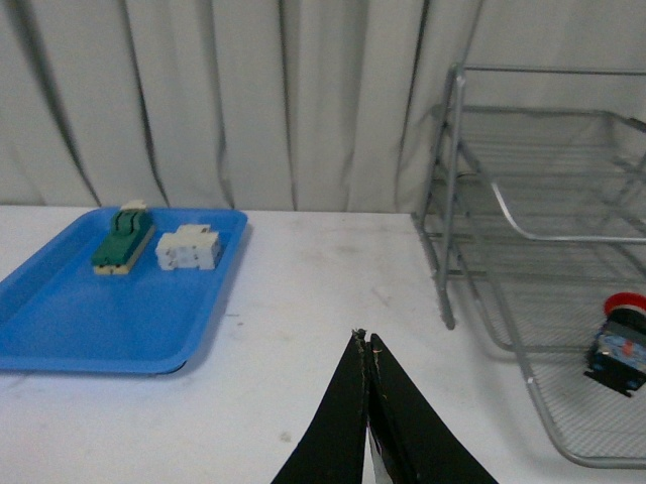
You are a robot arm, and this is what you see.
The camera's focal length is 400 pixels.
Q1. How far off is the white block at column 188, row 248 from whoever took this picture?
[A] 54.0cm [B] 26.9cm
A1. A

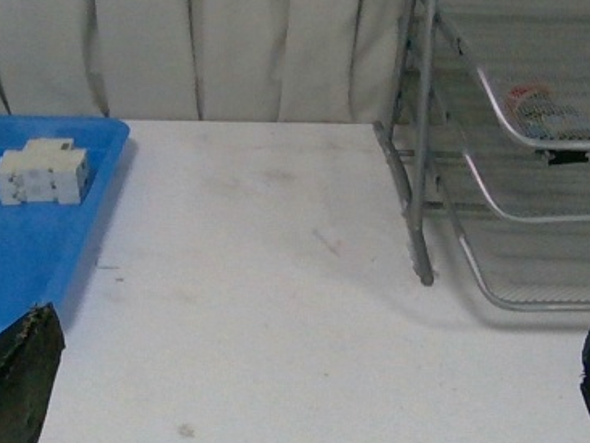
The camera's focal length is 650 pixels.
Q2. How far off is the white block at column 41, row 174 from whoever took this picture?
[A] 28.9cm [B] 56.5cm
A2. B

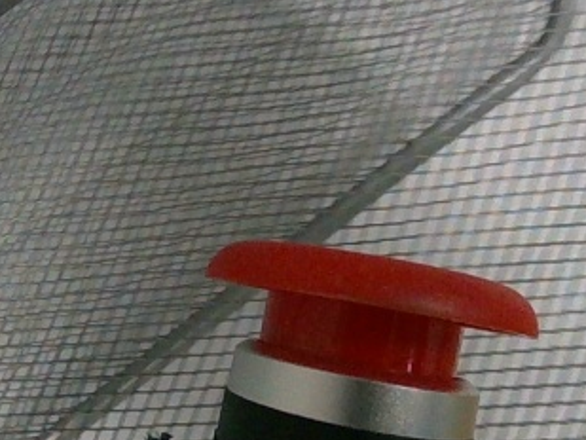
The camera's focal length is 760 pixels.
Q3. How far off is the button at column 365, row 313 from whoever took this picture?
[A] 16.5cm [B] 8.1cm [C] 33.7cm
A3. B

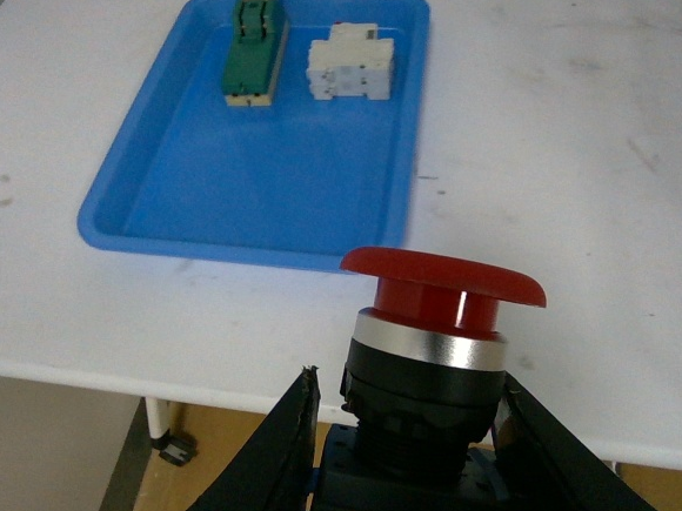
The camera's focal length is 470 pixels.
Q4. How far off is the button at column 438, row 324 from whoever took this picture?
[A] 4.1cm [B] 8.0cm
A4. B

